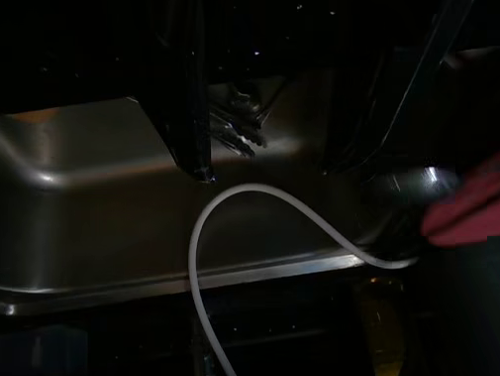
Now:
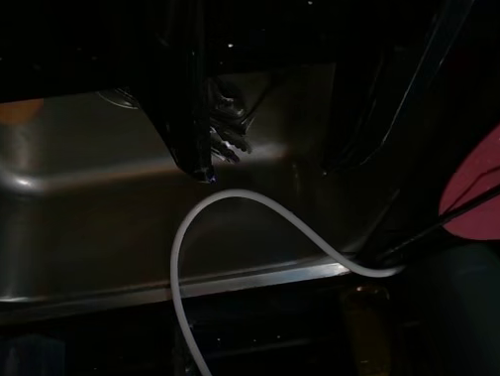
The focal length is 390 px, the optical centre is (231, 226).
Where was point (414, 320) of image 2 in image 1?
[428, 311]
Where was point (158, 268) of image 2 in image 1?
[177, 260]
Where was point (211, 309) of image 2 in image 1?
[228, 299]
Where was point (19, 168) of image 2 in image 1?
[42, 164]
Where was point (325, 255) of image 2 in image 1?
[340, 247]
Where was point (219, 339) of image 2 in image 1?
[235, 329]
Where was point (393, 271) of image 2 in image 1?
[407, 262]
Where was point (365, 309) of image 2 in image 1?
[379, 299]
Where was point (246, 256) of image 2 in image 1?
[262, 248]
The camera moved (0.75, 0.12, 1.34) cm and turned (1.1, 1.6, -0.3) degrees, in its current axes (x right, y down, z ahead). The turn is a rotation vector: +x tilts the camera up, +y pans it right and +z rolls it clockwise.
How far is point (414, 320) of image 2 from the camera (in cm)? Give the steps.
In image 1: (428, 311)
Lens distortion: small
Corrected for the turn = (428, 311) rotated by (-1.1, -1.6, 0.3) degrees = (415, 319)
Parallax in x = 415 - 414 = 1 px, too small to triangulate
Depth ≈ 47.3 cm
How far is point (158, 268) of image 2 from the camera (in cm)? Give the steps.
In image 1: (177, 260)
Lens distortion: small
Corrected for the turn = (177, 260) rotated by (-1.1, -1.6, 0.3) degrees = (166, 267)
Parallax in x = 166 - 158 = 8 px, too small to triangulate
Depth ≈ 52.5 cm
